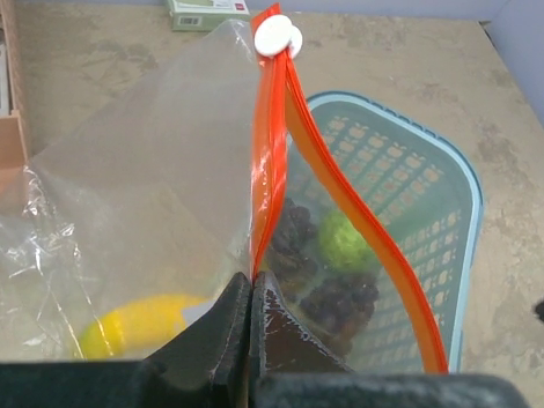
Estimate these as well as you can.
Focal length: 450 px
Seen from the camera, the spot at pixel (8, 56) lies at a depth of 44.8 cm.
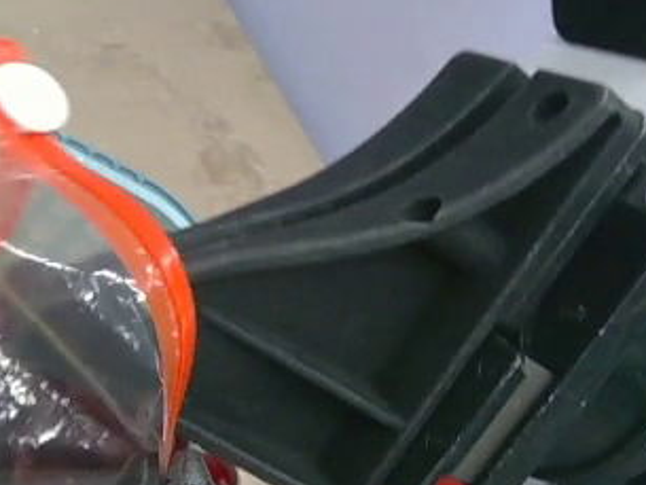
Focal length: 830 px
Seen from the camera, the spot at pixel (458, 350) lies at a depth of 16.8 cm.
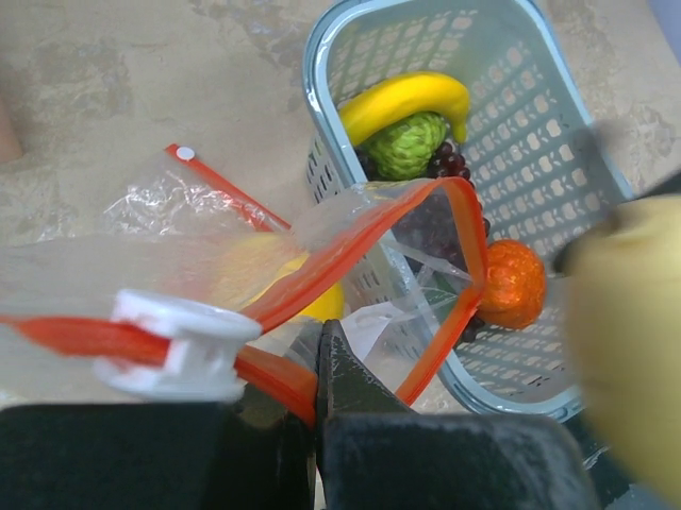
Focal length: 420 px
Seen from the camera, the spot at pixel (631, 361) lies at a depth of 7.4 cm.
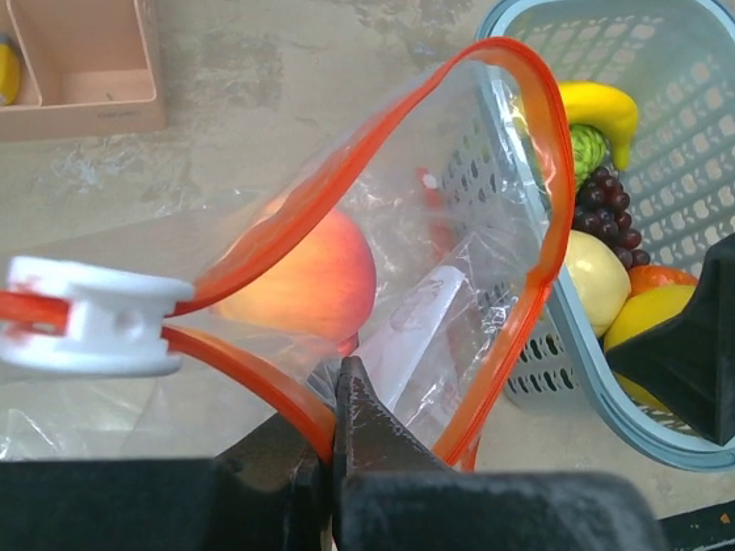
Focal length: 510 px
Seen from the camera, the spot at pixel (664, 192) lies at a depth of 41.2 cm.
